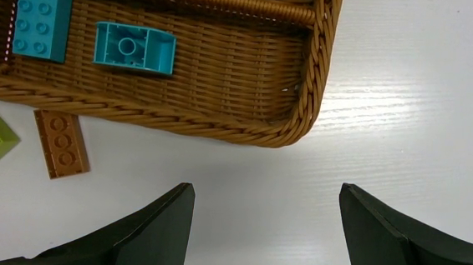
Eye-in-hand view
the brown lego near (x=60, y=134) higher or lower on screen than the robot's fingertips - higher
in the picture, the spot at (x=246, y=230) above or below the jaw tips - below
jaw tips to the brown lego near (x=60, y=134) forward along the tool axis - 11.6 centimeters
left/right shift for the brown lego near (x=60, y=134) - 18.4 centimeters to the left
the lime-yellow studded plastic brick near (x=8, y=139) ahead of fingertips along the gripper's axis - 11.1 centimeters
